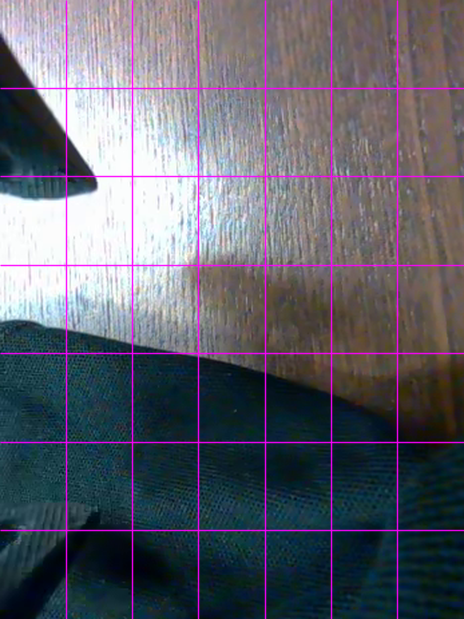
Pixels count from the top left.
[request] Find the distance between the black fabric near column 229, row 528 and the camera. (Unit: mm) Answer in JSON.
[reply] {"estimate_mm": 86}
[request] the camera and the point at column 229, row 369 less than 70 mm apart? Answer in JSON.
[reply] {"estimate": false}
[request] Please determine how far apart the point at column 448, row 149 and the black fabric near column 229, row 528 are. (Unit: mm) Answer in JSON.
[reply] {"estimate_mm": 89}
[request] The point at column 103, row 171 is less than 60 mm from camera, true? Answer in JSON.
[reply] {"estimate": false}
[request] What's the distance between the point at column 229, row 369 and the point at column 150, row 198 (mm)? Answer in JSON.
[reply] {"estimate_mm": 54}
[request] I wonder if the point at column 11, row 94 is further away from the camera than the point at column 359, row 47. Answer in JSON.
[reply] {"estimate": false}
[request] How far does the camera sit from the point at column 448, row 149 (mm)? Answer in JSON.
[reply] {"estimate_mm": 90}
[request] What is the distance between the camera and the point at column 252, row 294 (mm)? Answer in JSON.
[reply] {"estimate_mm": 103}
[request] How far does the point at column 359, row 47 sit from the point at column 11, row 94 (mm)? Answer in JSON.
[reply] {"estimate_mm": 77}
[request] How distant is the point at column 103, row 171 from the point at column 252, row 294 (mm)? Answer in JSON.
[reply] {"estimate_mm": 63}
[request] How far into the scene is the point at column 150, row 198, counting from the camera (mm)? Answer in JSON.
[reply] {"estimate_mm": 122}
